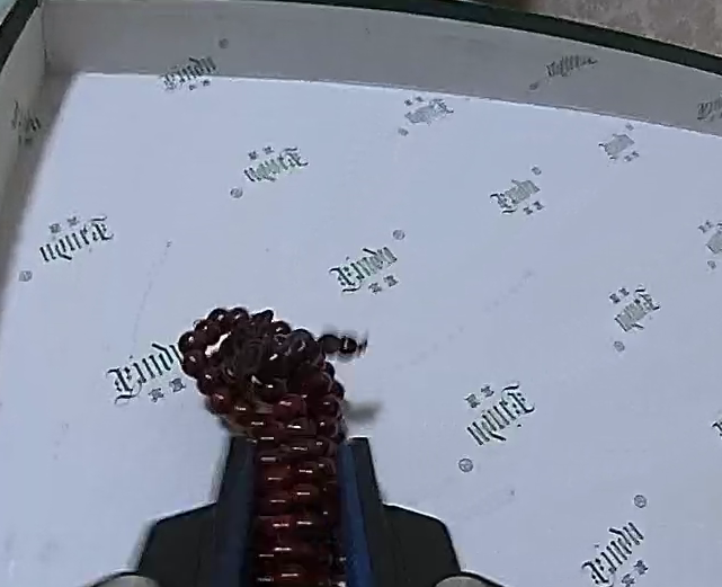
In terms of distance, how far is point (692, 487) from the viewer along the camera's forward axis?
0.15 metres

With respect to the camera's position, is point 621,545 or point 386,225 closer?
point 621,545

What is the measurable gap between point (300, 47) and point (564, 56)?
0.294 feet

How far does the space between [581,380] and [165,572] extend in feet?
0.38

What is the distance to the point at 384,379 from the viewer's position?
0.15 m

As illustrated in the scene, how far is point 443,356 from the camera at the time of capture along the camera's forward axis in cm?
15.9

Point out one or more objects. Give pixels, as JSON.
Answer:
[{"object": "dark red beaded bracelet", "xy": [288, 452]}]

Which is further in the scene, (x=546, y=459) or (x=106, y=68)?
(x=106, y=68)

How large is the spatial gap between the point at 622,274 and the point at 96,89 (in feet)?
0.54

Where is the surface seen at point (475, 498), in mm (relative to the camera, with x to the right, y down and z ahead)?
(24, 42, 139)

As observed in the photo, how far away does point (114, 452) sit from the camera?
5.03 inches

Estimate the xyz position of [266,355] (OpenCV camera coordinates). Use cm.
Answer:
(-1.8, 1.2, 13.3)

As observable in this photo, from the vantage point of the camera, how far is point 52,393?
13.2 cm

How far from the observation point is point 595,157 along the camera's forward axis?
222 millimetres

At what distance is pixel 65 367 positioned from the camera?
0.14m

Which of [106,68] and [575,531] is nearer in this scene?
[575,531]

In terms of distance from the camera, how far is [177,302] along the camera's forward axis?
153mm

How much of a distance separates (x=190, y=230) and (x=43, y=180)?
1.72 inches
